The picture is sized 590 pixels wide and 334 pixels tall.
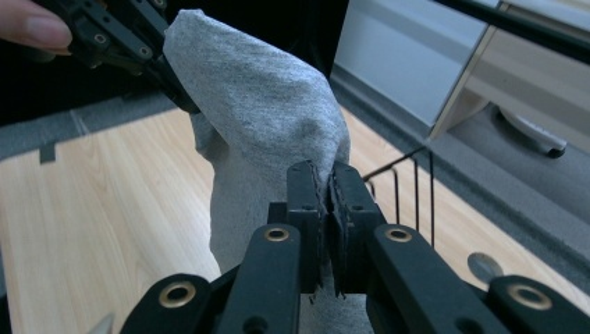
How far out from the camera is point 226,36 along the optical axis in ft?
0.395

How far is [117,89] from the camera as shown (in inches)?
57.71

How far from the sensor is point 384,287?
0.066 m

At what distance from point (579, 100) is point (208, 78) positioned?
1410 millimetres

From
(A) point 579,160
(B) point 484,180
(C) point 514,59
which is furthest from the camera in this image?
(A) point 579,160

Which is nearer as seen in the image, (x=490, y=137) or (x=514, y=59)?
(x=514, y=59)

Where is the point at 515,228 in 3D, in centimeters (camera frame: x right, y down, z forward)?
(89.9, 25.3, 122.0)

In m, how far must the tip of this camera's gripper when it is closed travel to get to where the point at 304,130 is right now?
0.021

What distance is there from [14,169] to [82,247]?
0.652 feet

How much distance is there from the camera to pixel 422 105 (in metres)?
1.525

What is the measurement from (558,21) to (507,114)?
739mm

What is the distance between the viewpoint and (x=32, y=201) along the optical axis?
0.427 meters

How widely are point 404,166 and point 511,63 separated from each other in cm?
98.8

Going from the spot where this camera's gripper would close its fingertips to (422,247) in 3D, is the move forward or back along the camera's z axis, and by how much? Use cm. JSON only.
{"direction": "back", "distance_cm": 4.8}

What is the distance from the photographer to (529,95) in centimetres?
117.0

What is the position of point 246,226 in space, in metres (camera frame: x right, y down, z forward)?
(-0.026, 0.032, 0.164)

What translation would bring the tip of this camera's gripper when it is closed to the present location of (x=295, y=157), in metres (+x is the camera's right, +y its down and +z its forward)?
(-0.008, -0.010, 0.004)

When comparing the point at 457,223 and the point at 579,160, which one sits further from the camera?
the point at 579,160

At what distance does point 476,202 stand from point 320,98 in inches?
56.14

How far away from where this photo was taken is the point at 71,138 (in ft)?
4.436

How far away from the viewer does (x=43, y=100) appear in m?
1.322

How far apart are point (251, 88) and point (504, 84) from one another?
1439 mm

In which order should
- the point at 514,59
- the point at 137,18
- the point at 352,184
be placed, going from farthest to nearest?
the point at 514,59, the point at 137,18, the point at 352,184

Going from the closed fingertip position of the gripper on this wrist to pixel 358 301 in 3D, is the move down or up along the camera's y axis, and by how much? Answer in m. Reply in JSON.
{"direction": "down", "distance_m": 0.036}

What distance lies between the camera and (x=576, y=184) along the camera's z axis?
143.4 centimetres

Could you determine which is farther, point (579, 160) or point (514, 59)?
point (579, 160)

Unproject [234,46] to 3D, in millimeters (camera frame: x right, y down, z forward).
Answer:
(-24, -48, 120)
